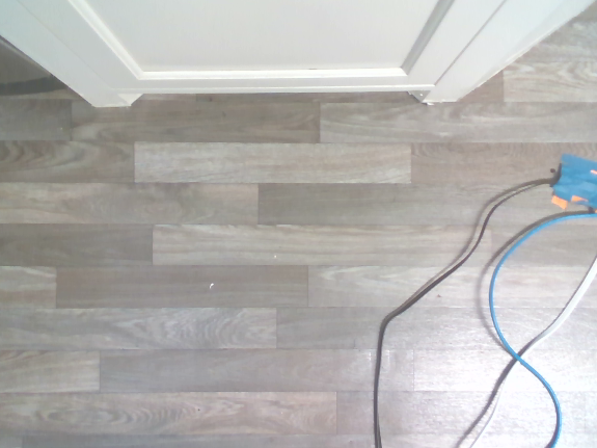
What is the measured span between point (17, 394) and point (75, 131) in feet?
1.401

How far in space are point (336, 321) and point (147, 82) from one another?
0.473m

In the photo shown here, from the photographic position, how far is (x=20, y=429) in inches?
39.57

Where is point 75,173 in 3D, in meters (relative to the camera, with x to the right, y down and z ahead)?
(-0.360, -0.082, 1.021)

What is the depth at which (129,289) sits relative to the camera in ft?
3.325

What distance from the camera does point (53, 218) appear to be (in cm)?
101.4

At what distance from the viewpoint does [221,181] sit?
40.62 inches

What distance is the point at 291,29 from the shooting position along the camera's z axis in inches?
29.71

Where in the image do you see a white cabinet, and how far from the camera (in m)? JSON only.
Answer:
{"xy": [253, 21], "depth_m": 0.725}

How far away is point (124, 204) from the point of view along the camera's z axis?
1.021 m

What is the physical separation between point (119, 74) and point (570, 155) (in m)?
0.731

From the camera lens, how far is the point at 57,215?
1.015m

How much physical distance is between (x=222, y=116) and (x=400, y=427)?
0.582m

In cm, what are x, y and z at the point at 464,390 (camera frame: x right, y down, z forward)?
(26.8, 26.8, 102.7)

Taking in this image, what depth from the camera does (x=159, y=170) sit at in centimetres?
102.9
